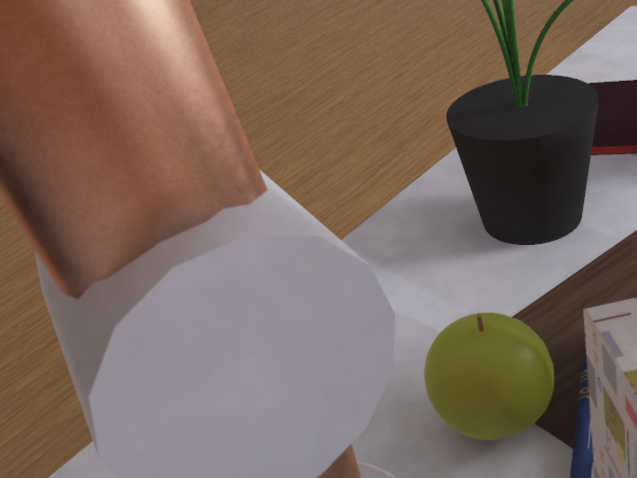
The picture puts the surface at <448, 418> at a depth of 0.452 m.
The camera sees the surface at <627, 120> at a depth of 0.738 m.
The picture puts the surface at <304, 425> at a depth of 0.277 m.
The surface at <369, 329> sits 0.273 m from the camera.
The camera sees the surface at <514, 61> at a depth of 0.581 m.
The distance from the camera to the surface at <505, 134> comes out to 0.570 m.
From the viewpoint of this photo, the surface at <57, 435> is 1.563 m away.
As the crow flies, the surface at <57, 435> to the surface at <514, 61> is 1.281 m.
